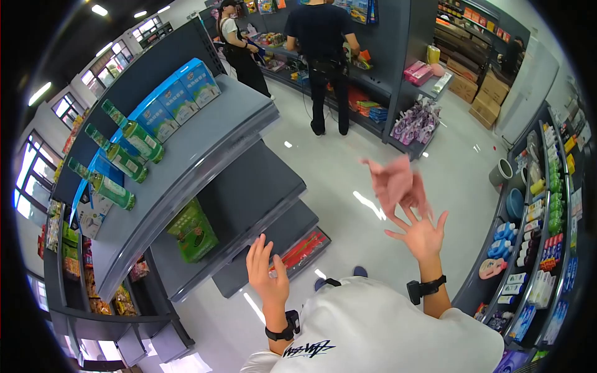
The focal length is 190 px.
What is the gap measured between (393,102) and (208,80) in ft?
5.059

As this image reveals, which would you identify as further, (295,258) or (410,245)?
(295,258)

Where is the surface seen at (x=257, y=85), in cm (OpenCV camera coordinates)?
(-70.5, -152.5, 240.5)

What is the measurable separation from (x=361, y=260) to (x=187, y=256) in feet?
4.361

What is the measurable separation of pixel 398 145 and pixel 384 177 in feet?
5.070

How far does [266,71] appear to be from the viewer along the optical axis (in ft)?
9.212

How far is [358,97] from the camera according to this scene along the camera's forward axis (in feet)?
6.495

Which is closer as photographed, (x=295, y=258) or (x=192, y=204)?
(x=192, y=204)

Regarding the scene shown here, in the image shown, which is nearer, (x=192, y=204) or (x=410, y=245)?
(x=410, y=245)

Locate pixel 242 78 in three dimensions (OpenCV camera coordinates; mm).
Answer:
(-929, -1632, 2302)

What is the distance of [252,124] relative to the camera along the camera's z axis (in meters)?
0.308

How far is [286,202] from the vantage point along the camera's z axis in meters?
0.598

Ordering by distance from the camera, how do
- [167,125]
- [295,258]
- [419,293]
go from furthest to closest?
[295,258]
[419,293]
[167,125]

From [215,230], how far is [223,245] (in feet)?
0.212

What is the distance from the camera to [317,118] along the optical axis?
1877 mm

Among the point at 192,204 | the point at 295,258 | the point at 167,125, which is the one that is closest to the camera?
the point at 167,125

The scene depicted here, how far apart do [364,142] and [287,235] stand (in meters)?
1.440

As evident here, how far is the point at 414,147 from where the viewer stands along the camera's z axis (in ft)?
5.753

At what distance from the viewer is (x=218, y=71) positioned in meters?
0.439

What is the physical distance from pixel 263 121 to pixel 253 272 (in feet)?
1.010

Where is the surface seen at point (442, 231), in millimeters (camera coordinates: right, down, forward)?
(350, 104, 390)

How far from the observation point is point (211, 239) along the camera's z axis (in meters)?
0.536

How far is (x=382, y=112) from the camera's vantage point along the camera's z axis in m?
1.817
